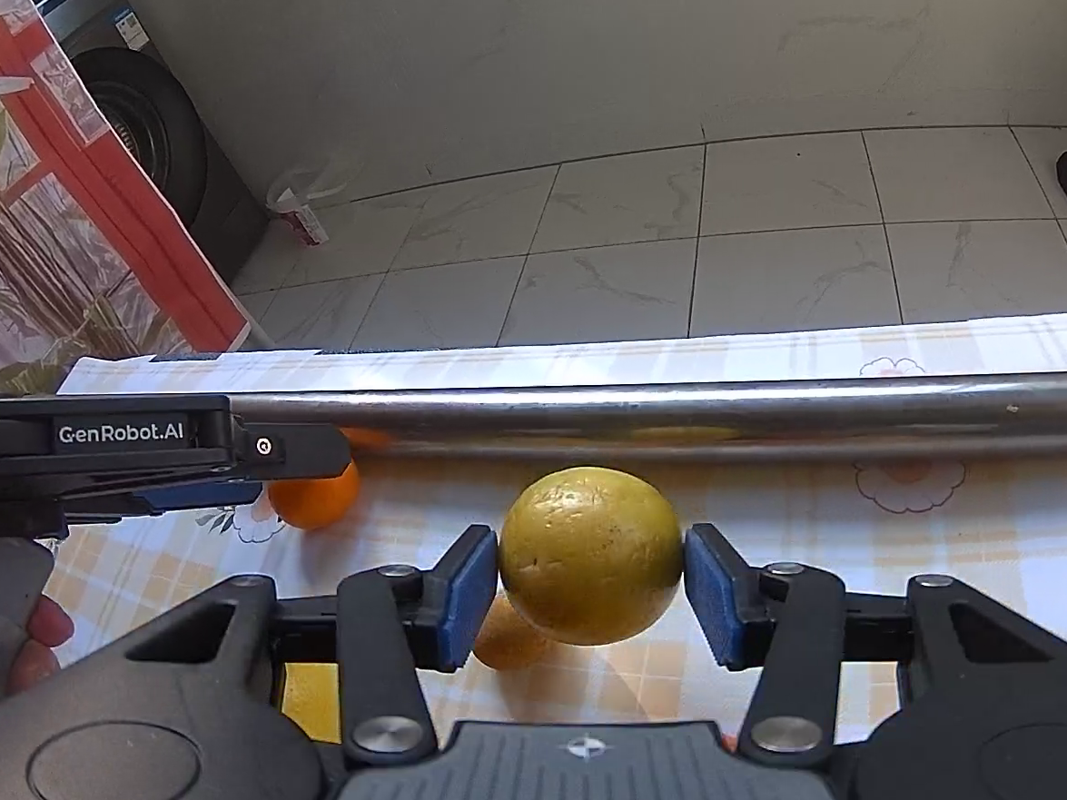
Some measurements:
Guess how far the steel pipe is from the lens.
21.0 cm
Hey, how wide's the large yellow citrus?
3.4 cm
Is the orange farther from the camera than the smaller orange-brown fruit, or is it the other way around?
the orange
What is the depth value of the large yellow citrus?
11.5 cm
